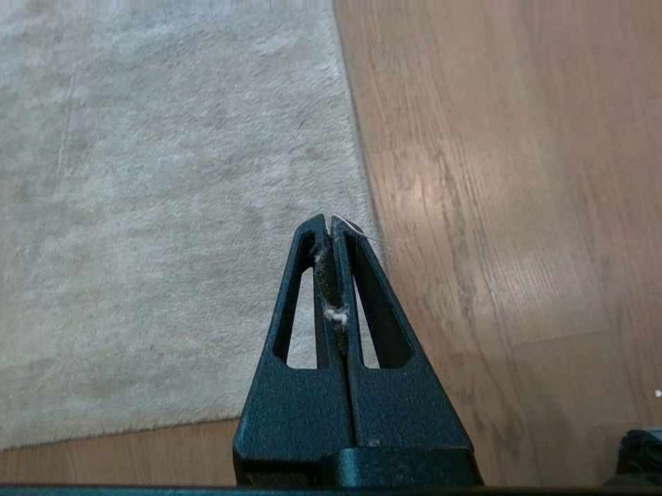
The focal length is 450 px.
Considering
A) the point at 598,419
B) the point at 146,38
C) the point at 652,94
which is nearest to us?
the point at 598,419

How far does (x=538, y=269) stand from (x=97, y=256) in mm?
633

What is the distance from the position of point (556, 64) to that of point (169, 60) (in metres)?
0.587

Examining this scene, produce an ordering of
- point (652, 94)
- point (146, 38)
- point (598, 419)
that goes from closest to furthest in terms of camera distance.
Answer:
1. point (598, 419)
2. point (652, 94)
3. point (146, 38)

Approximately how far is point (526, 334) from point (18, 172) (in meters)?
0.804

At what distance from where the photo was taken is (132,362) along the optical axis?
2.045ft

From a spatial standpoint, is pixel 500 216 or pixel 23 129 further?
pixel 23 129

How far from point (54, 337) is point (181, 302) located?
20.6 centimetres

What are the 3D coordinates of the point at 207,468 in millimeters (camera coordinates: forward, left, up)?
(599, 170, -304)

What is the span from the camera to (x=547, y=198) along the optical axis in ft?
2.112

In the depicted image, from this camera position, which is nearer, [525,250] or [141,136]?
[525,250]

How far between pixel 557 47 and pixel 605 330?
0.404m

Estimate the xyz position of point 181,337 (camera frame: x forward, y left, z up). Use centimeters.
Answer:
(62.5, 21.4, -12.9)

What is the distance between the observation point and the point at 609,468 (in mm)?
578

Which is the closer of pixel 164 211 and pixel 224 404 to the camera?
pixel 224 404

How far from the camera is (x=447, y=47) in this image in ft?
2.277

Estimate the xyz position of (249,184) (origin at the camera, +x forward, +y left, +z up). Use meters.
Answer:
(0.662, 0.122, 0.094)

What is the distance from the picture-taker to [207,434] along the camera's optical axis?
60.7cm

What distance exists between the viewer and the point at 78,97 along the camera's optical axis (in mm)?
707

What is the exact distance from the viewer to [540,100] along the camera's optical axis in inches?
26.38

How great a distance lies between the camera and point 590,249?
2.058 feet

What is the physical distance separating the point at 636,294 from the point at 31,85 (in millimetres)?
964

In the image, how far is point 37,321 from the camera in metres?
0.645
